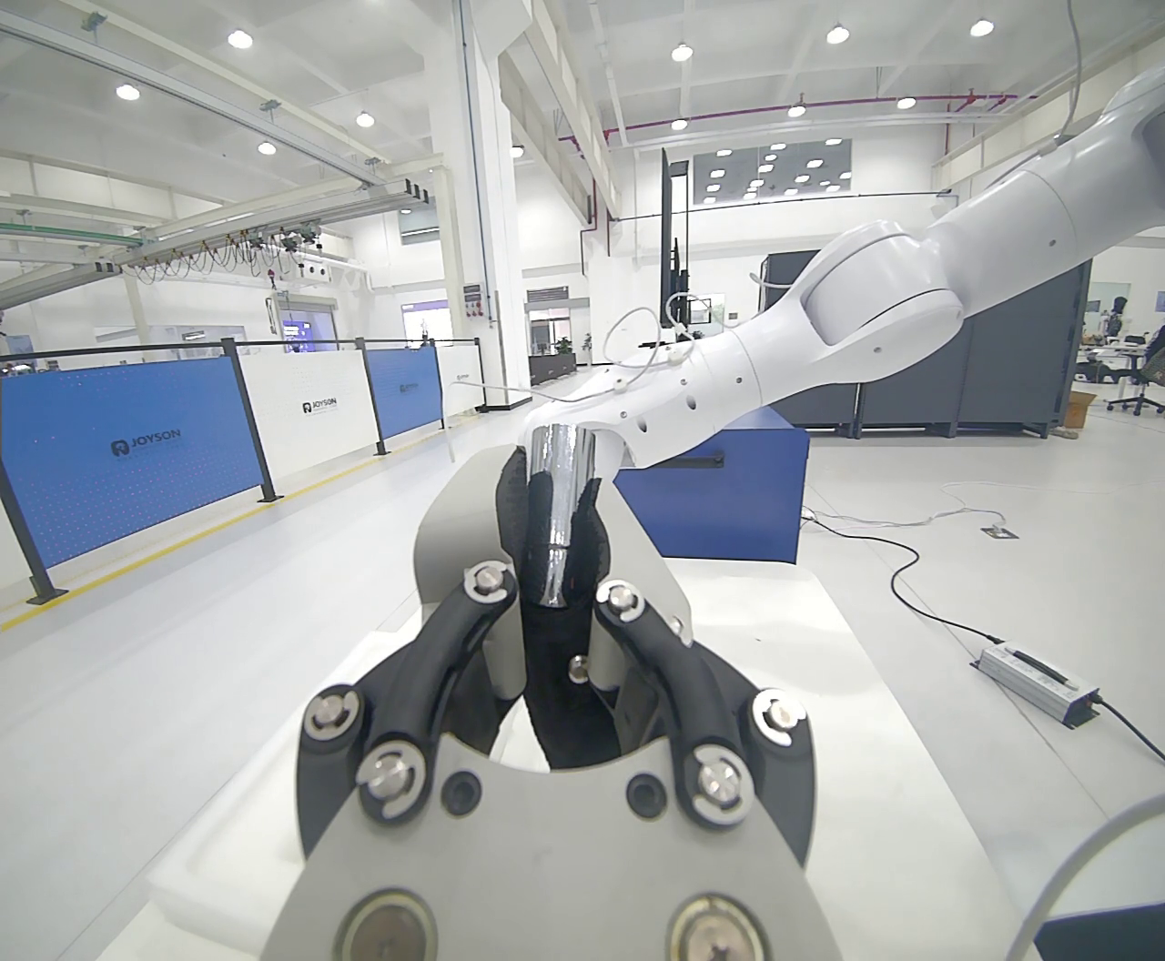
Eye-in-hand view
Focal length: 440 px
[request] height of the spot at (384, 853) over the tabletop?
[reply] approx. 10.7 inches
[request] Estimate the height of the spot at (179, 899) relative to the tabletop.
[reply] approx. 0.0 inches
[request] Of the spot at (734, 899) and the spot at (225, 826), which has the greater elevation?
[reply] the spot at (734, 899)
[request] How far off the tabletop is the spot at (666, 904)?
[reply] approx. 10.6 inches
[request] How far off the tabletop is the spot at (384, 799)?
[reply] approx. 10.8 inches
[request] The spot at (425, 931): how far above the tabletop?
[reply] approx. 10.6 inches
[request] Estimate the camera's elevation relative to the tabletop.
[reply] approx. 13.1 inches
